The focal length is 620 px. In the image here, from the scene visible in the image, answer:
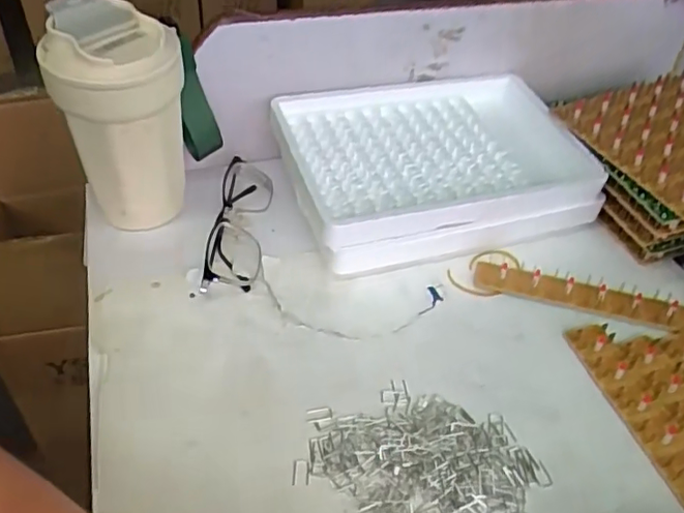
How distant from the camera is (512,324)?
17.13 inches

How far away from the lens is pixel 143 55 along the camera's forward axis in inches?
15.52

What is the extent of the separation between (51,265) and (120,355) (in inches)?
13.67

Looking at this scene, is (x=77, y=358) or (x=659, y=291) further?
(x=77, y=358)

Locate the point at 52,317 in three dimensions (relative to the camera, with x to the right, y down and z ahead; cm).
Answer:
(-35.2, 7.4, 74.8)

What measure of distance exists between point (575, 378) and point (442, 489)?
4.95 inches

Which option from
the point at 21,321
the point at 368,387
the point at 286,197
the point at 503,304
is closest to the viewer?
the point at 368,387

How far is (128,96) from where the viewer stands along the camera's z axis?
1.267ft

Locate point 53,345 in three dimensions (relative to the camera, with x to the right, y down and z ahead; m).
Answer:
(-0.365, 0.113, 0.778)

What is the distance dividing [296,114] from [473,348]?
24.4 cm

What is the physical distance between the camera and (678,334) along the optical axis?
43.1 cm

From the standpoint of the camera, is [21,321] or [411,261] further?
[21,321]

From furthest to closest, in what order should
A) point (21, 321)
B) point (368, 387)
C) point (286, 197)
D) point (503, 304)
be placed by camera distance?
point (21, 321) → point (286, 197) → point (503, 304) → point (368, 387)

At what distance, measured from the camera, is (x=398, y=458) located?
0.35 meters

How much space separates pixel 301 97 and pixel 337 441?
0.30 metres

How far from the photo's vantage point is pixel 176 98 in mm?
415

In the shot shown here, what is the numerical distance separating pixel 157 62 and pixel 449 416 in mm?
285

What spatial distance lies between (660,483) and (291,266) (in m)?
0.28

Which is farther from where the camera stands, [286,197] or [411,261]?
[286,197]

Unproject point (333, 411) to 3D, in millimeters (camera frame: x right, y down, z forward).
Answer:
(-5, 95, 377)

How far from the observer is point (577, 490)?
1.148ft

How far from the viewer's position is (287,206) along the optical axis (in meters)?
0.51

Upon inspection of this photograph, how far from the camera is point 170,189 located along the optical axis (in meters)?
0.47
